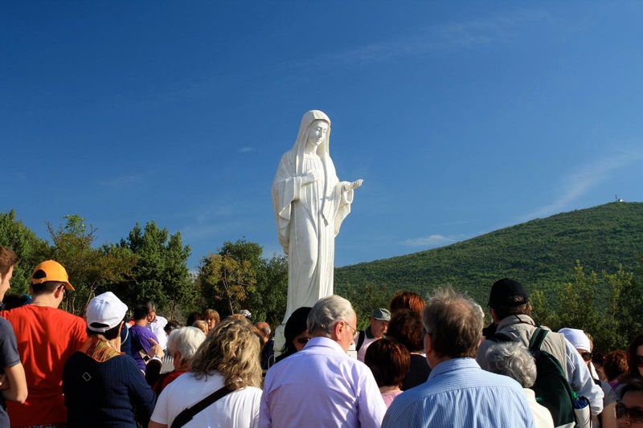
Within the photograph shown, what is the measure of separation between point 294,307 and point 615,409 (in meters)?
7.30

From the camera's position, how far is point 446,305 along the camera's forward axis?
2.59m

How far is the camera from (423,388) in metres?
2.41

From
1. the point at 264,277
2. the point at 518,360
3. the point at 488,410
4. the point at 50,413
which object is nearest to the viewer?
the point at 488,410

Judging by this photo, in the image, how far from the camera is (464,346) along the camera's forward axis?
253cm

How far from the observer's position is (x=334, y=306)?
3482 mm

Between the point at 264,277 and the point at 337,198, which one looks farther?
the point at 264,277

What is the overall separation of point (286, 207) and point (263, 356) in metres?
2.62

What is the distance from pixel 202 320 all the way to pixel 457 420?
19.7 feet

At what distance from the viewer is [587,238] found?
249 feet

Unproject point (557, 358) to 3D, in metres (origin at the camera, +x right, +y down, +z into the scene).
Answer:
(1.54, 0.94, 3.79)

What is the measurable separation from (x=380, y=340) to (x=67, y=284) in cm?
239

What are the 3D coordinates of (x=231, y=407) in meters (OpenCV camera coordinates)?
(-0.53, 1.12, 3.38)

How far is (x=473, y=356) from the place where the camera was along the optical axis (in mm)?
2584

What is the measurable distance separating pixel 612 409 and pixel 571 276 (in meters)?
57.9

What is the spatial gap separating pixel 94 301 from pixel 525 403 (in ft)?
9.40

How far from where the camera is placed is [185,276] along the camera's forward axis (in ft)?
168

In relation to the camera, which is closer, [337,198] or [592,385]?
[592,385]

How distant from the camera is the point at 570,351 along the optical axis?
4000 mm

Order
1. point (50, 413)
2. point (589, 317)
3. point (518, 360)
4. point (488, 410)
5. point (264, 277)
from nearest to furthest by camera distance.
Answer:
1. point (488, 410)
2. point (518, 360)
3. point (50, 413)
4. point (589, 317)
5. point (264, 277)

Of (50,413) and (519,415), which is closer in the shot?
(519,415)

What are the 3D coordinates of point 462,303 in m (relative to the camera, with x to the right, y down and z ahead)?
(0.63, 0.40, 2.60)

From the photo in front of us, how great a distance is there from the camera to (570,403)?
354 cm
